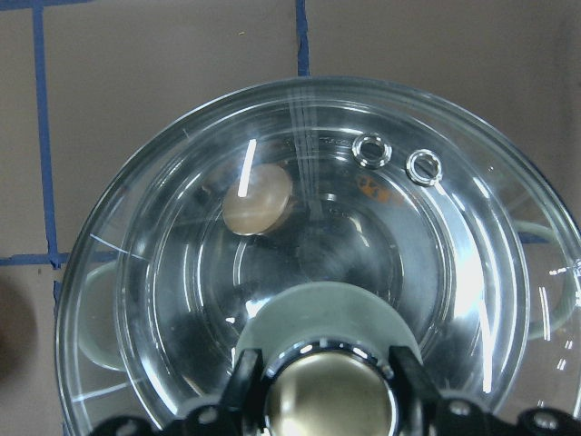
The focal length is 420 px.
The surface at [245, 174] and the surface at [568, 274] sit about 181 mm from each other.
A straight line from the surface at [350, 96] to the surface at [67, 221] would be 303 mm long.
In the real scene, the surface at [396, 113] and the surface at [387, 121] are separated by 8 mm, point to point.
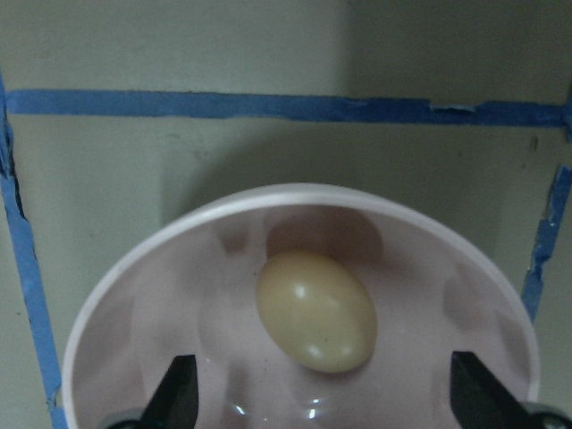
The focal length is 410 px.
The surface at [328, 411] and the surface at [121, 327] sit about 106 mm from each other.
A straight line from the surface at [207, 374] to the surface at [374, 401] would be 77 mm long.
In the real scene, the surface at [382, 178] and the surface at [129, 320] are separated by 116 mm, point to point.
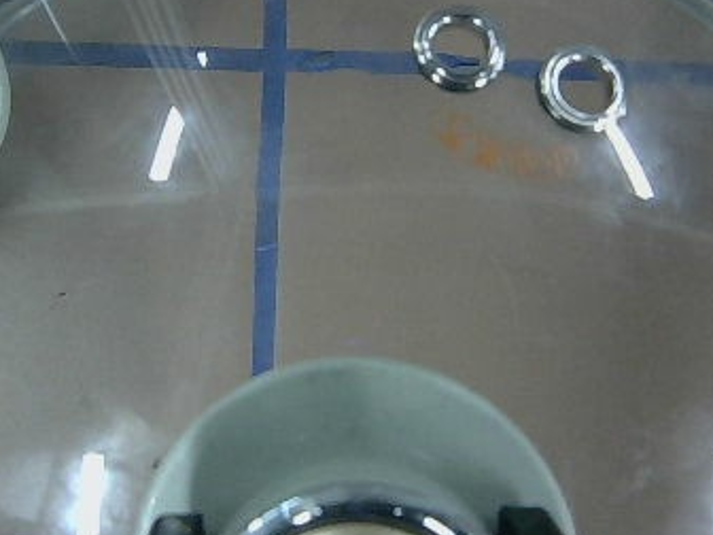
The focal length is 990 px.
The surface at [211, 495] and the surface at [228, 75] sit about 298 mm from each other.
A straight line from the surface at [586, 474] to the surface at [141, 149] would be 256 mm long.
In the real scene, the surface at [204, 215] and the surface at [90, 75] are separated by 81 mm, point to point.
